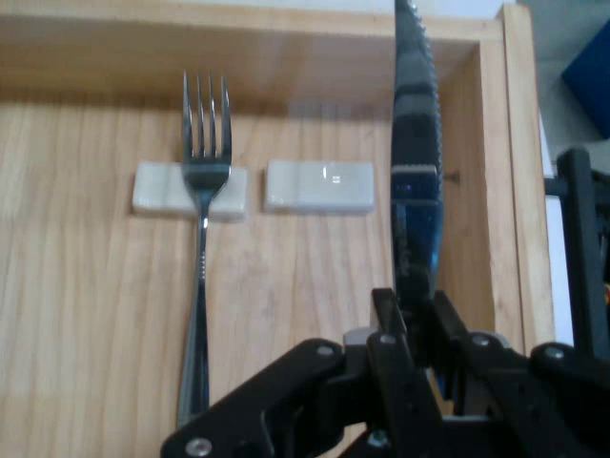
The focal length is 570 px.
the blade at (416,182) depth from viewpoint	17 cm.
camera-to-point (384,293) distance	18 cm.
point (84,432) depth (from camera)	36 cm.
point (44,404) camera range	36 cm.
